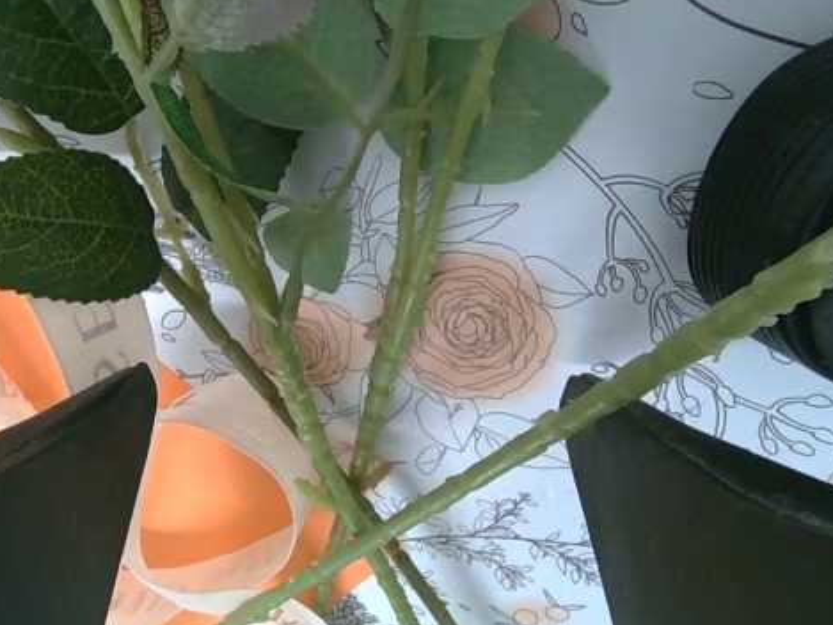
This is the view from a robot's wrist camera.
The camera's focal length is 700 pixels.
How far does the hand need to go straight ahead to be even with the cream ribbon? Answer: 20mm
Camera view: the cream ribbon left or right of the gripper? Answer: Left
